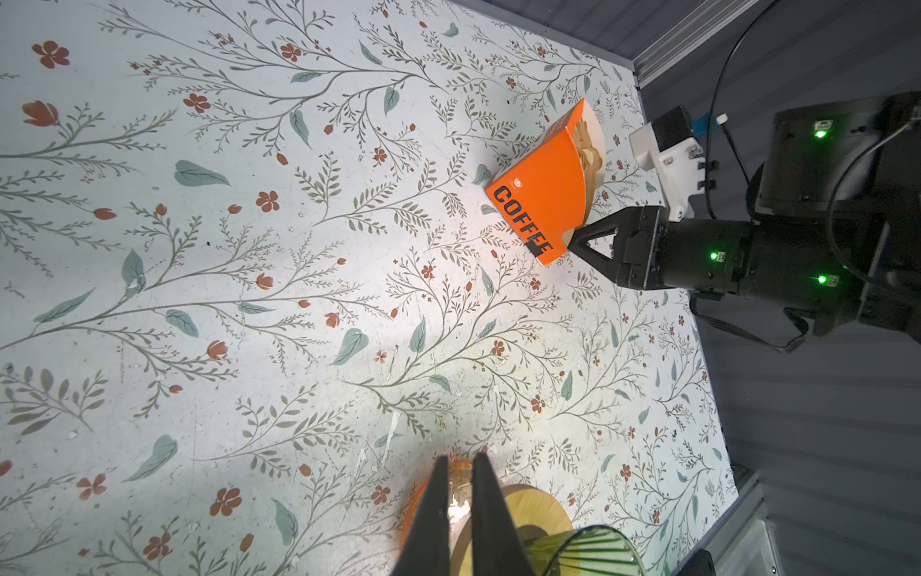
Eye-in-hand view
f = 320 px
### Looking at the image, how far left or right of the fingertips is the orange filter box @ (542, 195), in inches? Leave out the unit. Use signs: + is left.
-3.4

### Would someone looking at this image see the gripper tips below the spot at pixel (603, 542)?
no

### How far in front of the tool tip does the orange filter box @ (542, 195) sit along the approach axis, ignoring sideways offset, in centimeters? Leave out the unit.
26.7

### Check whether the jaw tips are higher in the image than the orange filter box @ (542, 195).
no

